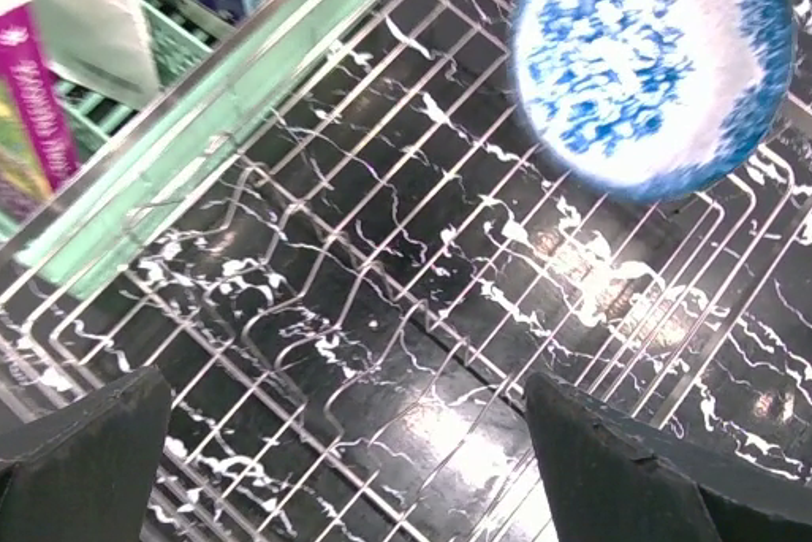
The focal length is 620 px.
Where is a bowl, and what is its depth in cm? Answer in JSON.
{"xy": [651, 57], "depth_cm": 27.7}
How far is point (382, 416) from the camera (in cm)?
40.6
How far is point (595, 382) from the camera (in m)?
0.416
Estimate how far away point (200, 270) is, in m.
0.425
